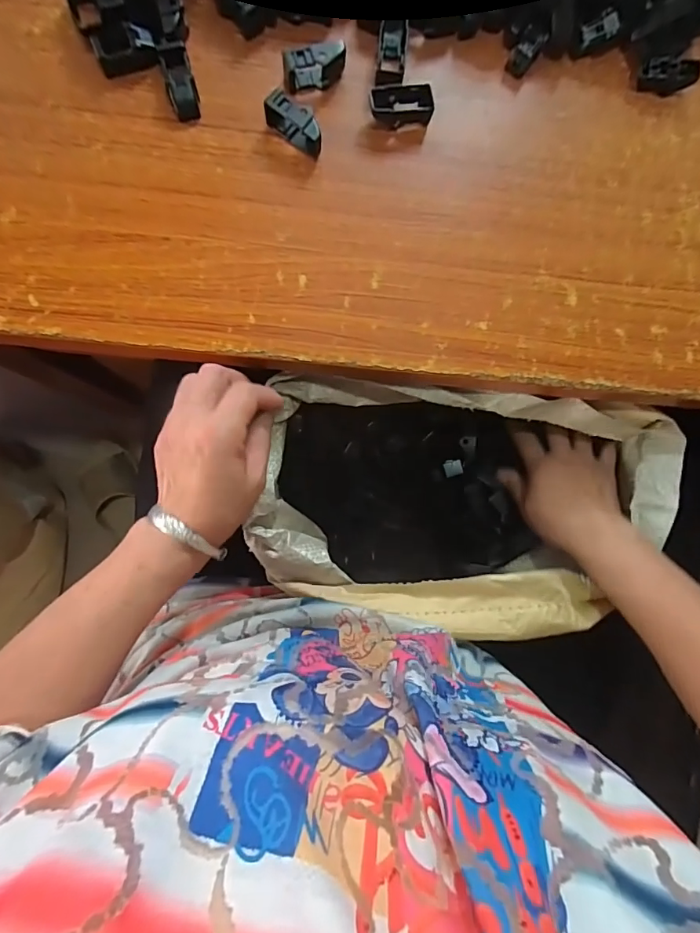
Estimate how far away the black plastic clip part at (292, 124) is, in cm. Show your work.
Edge pixels: (263, 100), (321, 143)
True span ≈ 5.6 cm
Apparent span = √((321 - 263)² + (143 - 100)²) = 72 px
Focal length ≈ 470 px
Distance from the camera = focal length · true span / apparent span = 470 · 5.6 / 72 = 36.6 cm
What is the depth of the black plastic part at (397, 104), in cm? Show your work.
Edge pixels: (369, 107), (434, 107)
True span ≈ 5.1 cm
Apparent span = 434 - 369 = 65 px
Distance from the camera = focal length · true span / apparent span = 470 · 5.1 / 65 = 36.9 cm
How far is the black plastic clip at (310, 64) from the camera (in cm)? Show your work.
Edge pixels: (282, 64), (345, 64)
True span ≈ 5.0 cm
Apparent span = 345 - 282 = 63 px
Distance from the camera = focal length · true span / apparent span = 470 · 5.0 / 63 = 37.3 cm
